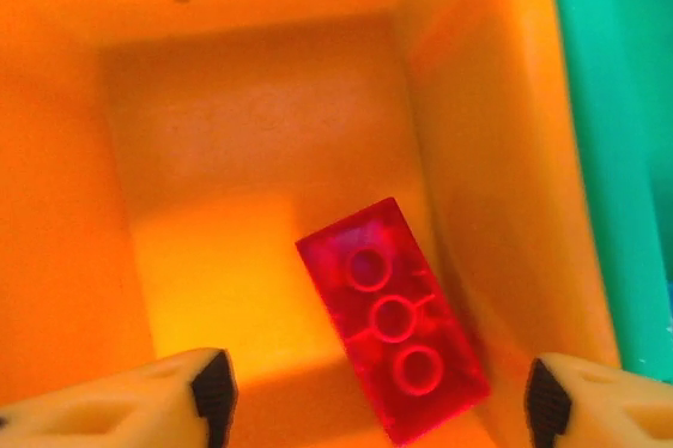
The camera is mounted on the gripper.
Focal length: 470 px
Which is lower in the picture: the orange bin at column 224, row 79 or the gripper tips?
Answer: In the picture, the gripper tips appear lower than the orange bin at column 224, row 79.
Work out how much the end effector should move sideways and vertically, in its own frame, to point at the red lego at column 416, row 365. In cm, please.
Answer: Go 1.1 centimeters right and 3.0 centimeters down.
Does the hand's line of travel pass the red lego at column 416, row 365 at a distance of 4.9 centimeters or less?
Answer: yep
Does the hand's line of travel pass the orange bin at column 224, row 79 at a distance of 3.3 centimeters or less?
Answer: nope
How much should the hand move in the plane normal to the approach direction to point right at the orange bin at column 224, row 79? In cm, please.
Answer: Go 5.1 centimeters left and 4.0 centimeters up.
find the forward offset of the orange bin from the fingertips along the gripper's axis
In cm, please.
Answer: About 8.8 centimeters along the axis.
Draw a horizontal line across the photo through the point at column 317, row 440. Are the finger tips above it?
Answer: Yep.
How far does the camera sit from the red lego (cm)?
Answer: Maybe 13.6 centimeters.
